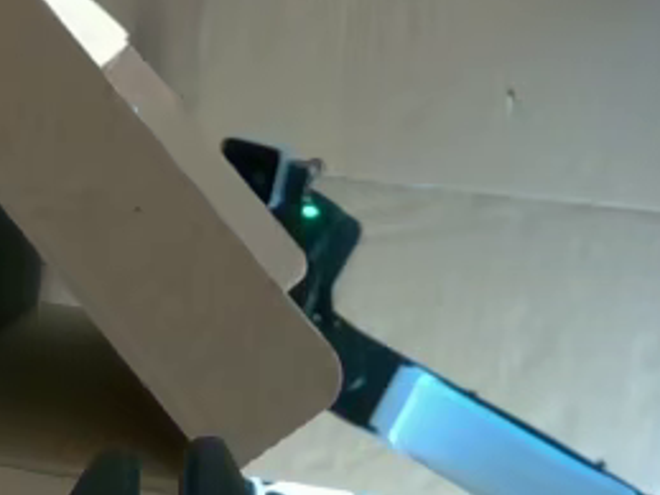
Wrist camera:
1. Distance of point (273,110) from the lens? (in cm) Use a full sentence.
From the viewpoint of this photo, point (273,110) is 101.4 cm away.
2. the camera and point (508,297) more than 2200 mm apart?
no
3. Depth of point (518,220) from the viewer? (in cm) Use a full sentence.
The camera sees point (518,220) at a depth of 105.7 cm.
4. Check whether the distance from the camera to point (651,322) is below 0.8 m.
no
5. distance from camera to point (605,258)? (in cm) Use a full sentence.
Seen from the camera, point (605,258) lies at a depth of 107.1 cm.
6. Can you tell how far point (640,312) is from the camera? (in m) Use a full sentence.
Point (640,312) is at a depth of 1.088 m.
